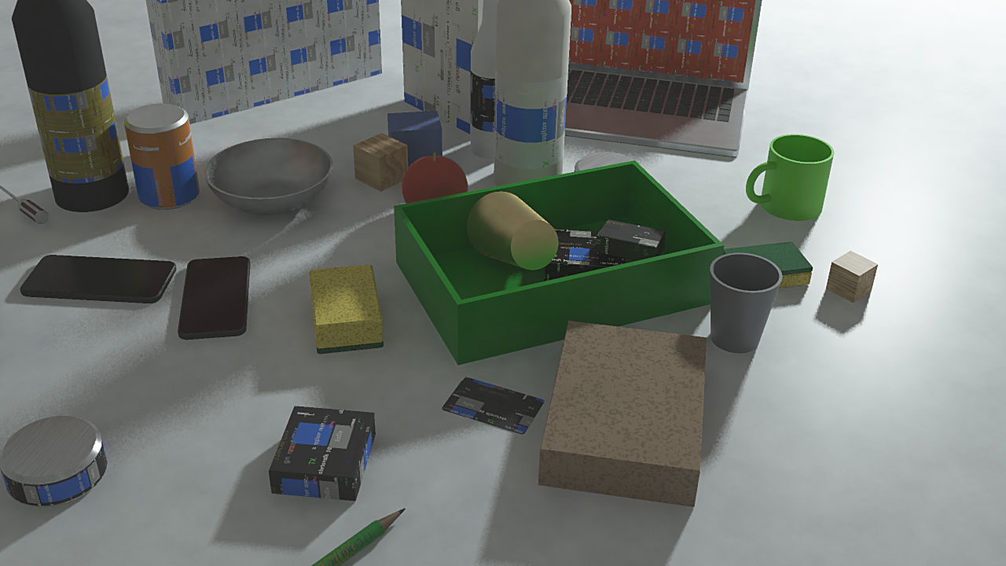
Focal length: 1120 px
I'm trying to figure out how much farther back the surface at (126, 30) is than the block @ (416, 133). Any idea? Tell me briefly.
Close to 1.3 feet.
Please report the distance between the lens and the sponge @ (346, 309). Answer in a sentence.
The depth is 3.8 feet.
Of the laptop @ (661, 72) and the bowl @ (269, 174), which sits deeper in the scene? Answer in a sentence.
I'd go with the laptop.
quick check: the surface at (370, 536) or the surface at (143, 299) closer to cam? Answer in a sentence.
It's the surface at (370, 536).
